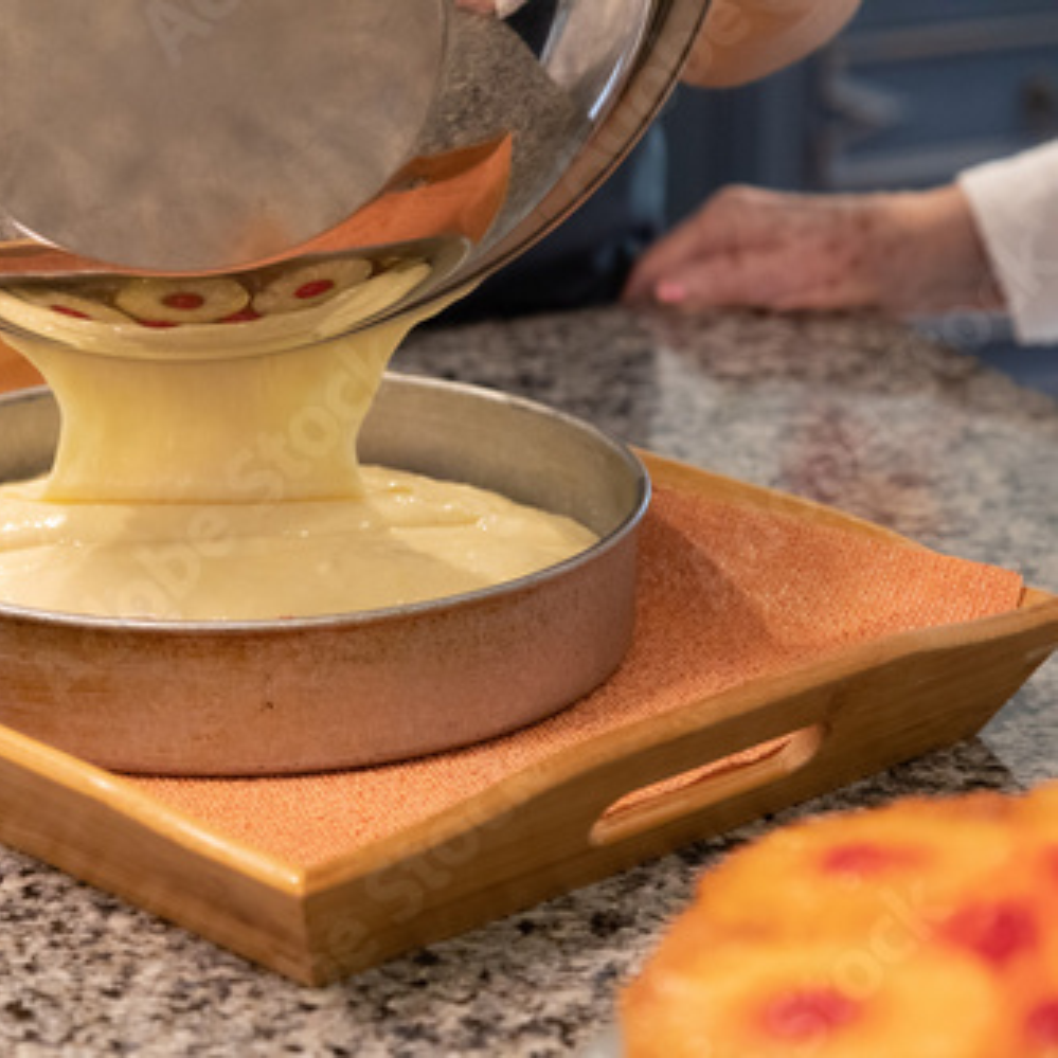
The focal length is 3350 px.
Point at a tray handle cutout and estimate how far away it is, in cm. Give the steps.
Pixel: (706, 786)
Opposite edges: (589, 834), (824, 735)
Span in pixels = √((824 − 589)² + (834 − 735)²) = 255 px
Actual span ≈ 6.9 cm
Depth = focal length × actual span ÷ span in pixels = 3350 × 6.9 ÷ 255 = 90.6 cm
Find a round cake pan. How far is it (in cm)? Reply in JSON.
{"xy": [262, 662], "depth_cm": 90.9}
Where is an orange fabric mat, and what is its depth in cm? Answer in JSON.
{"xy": [681, 624], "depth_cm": 102.5}
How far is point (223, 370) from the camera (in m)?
0.999
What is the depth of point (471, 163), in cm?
92.1
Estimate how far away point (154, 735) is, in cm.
92.4
